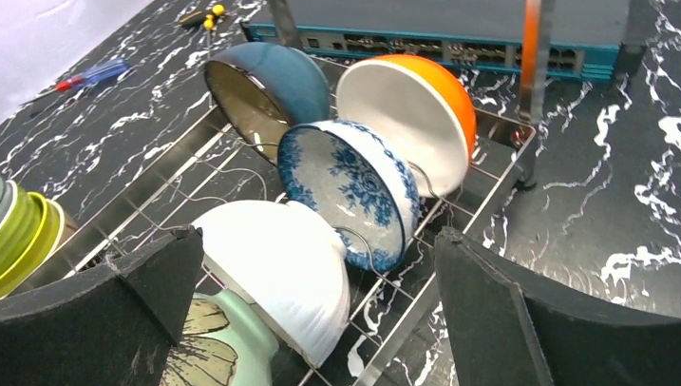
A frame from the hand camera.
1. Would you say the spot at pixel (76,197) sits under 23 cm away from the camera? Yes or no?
No.
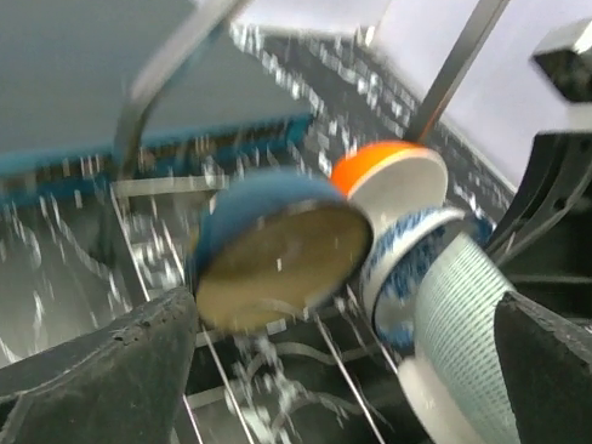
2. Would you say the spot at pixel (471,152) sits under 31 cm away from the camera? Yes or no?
No.
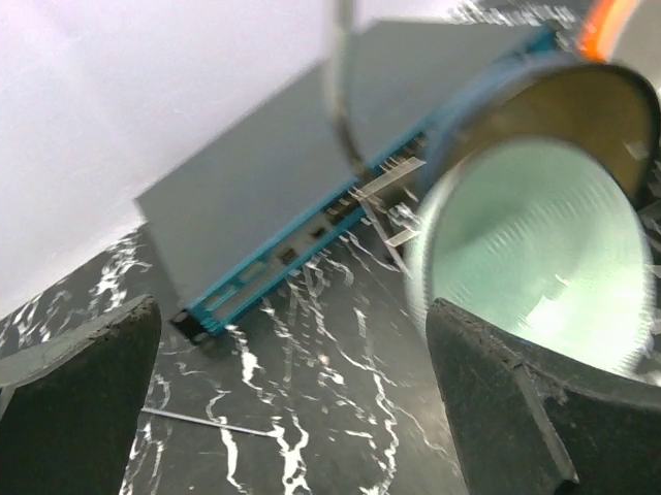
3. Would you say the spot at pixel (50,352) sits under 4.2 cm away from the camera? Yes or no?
No.
